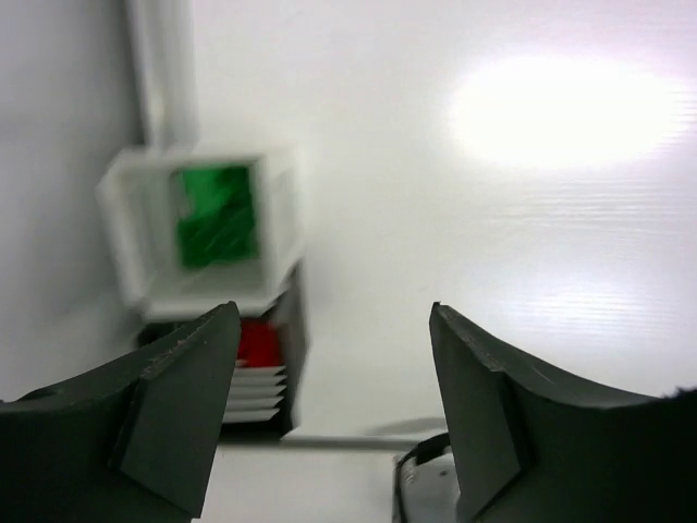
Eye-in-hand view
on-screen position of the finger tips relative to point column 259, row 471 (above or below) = Above
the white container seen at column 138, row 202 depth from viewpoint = 23.5 centimeters
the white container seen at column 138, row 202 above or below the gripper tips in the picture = Above
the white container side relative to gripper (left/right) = Left
